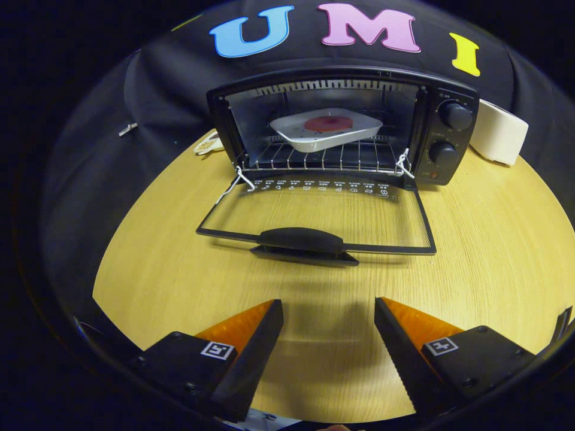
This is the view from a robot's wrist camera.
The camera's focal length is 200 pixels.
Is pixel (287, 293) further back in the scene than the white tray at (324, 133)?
No
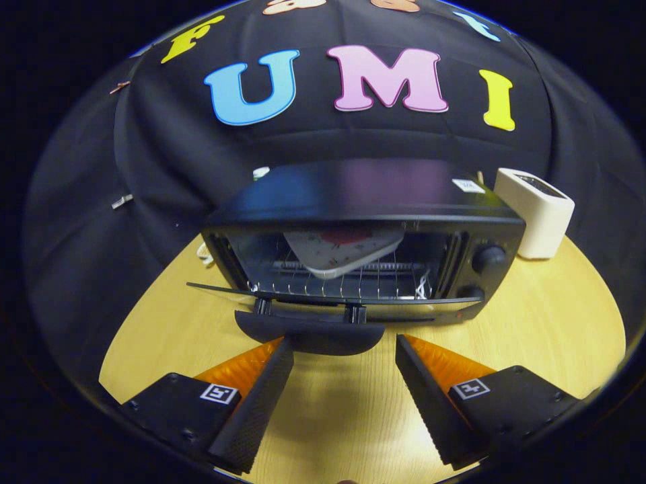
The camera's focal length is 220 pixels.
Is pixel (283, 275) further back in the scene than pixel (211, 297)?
No
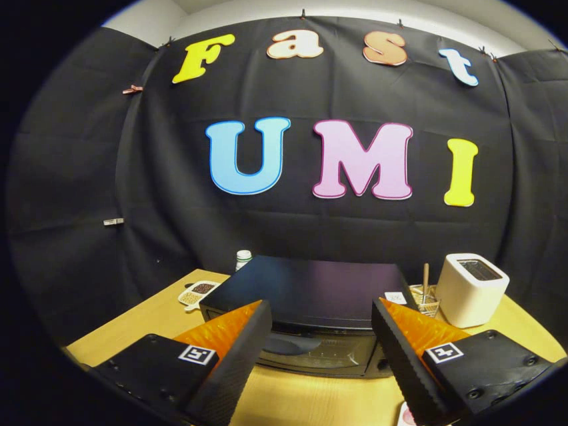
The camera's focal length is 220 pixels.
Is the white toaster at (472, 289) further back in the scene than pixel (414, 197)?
No
